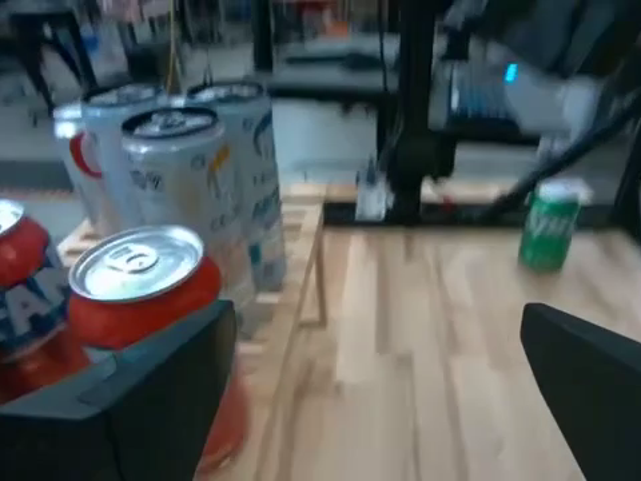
Q: Distance from camera: which is greater, the point at [597, 234] or the point at [15, 34]? Reply in plain English.
A: Of the point at [597, 234] and the point at [15, 34], the more distant from the viewpoint is the point at [15, 34].
Q: So how far away from us is the point at [338, 82] in this picture? Reply in plain English.
A: In this image, the depth of the point at [338, 82] is roughly 40.7 in.
Q: Tell me which of the point at [295, 261] and the point at [74, 287] is more distant from the lens. Reply in plain English.
A: Measured from the camera, the farther of the point at [295, 261] and the point at [74, 287] is the point at [295, 261].
Q: Say the depth of the point at [202, 24]. Reply in plain English.
A: The point at [202, 24] is at a depth of 190.4 in.
